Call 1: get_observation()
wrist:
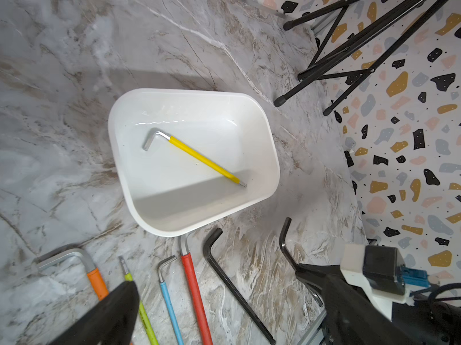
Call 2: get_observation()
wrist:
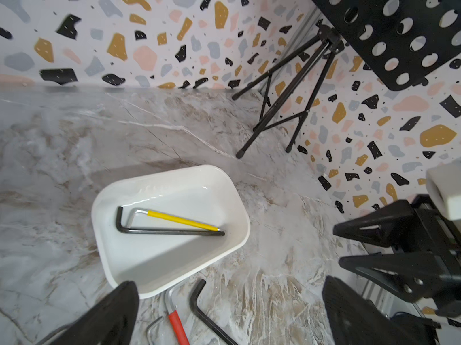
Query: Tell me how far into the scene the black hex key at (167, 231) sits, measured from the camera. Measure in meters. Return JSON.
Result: {"estimate_m": 0.344}
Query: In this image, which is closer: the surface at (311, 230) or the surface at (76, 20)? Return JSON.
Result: {"estimate": "surface at (76, 20)"}
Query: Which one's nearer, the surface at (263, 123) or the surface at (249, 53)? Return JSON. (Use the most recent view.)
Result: {"estimate": "surface at (263, 123)"}
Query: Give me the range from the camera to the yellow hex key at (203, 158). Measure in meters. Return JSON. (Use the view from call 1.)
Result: {"estimate_m": 0.313}
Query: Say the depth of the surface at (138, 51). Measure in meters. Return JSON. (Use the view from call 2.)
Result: {"estimate_m": 0.443}
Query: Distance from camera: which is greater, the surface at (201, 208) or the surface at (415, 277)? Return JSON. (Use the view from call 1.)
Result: {"estimate": "surface at (201, 208)"}
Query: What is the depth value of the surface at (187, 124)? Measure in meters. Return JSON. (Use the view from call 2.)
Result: {"estimate_m": 0.501}
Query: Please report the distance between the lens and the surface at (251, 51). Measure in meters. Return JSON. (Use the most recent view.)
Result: {"estimate_m": 0.637}
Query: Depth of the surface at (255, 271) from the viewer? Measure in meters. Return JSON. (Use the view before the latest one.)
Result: {"estimate_m": 0.352}
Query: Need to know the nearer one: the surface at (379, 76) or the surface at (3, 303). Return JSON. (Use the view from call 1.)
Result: {"estimate": "surface at (3, 303)"}
